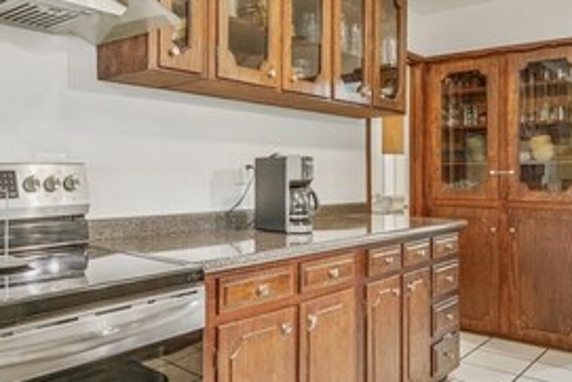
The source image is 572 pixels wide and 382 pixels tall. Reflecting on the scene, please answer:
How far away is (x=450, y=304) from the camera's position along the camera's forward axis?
3.20 m

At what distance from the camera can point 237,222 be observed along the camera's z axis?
265cm

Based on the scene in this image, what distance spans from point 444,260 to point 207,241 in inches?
59.0

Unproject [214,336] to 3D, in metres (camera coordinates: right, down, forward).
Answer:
(-0.23, 0.44, 1.70)

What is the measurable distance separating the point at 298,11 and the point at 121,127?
1.05 metres

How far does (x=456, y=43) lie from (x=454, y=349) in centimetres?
227

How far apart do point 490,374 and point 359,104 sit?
5.71ft

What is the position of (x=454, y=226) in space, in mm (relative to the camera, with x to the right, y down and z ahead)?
(848, 184, 3139)

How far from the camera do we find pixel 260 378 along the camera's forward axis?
74.1 inches

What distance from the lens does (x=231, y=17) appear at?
2273 millimetres

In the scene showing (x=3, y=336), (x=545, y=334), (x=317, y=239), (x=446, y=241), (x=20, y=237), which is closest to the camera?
(x=3, y=336)

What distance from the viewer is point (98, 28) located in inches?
73.9

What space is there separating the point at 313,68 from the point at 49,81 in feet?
4.25

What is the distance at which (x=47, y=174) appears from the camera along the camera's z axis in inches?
69.4

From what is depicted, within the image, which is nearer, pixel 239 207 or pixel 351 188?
pixel 239 207

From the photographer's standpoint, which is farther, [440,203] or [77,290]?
[440,203]

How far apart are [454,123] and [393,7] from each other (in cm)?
128

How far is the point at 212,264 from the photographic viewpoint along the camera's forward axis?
1.64 m

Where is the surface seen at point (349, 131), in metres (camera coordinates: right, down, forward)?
(0.36, -0.37, 3.63)

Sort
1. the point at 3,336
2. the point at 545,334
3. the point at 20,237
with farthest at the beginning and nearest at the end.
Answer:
the point at 545,334
the point at 20,237
the point at 3,336

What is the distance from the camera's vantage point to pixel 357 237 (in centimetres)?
233

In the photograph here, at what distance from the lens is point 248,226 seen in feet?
8.83
